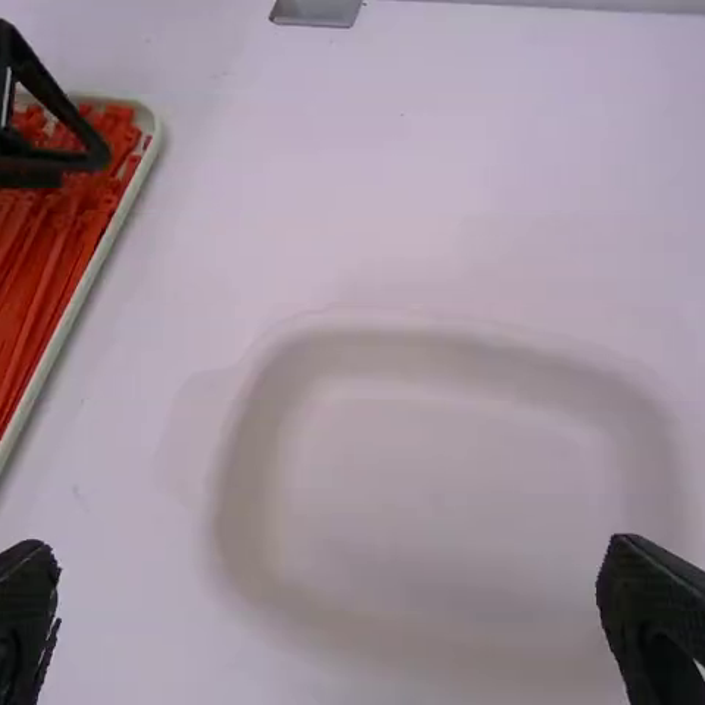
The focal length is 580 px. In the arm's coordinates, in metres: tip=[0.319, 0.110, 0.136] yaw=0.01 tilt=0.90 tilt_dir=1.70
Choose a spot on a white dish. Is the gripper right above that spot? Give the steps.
White dish: pixel (295, 345)
Where the gripper would land: (393, 605)
Gap right in the picture ≈ -0.038 m
Gap up in the picture ≈ 0.110 m
Picture right, in the arm's axes = (cos(yaw), sin(yaw)) = (cos(0.01), sin(0.01)) = (1.000, 0.010)
Picture up, in the arm's axes = (-sin(yaw), cos(yaw)) = (-0.010, 1.000)
Move = gap right × picture right + gap up × picture up = -0.038 × (1.000, 0.010) + 0.110 × (-0.010, 1.000) = (-0.039, 0.110) m
New position = tip + move = (0.319, 0.110) + (-0.039, 0.110) = (0.280, 0.220) m
Length of the move = √((-0.039)² + 0.110²) = 0.117 m
Lined up (within 0.02 m)? 0.117 ≥ 0.02, so no
